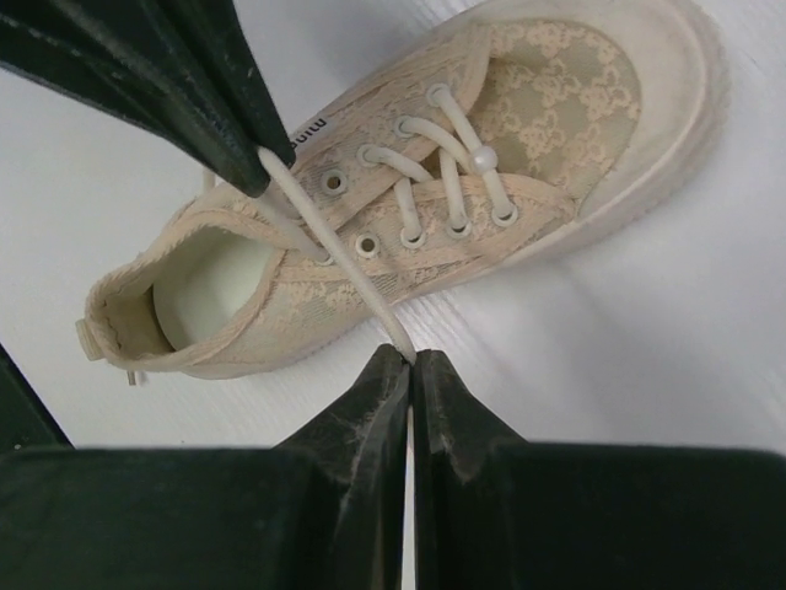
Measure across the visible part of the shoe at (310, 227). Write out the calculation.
Actual span ≈ 23.1 cm
Edge pixels: (79, 335), (718, 39)
Apparent span = √((718 - 79)² + (335 - 39)²) = 704 px
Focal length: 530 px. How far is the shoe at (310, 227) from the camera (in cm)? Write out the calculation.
Distance = focal length · actual span / apparent span = 530 · 23.1 / 704 = 17.4 cm
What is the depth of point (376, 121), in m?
0.181
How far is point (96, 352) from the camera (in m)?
0.184
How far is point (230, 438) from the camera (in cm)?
27.3
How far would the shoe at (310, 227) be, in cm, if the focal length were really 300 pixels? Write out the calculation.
Distance = focal length · actual span / apparent span = 300 · 23.1 / 704 = 9.8 cm
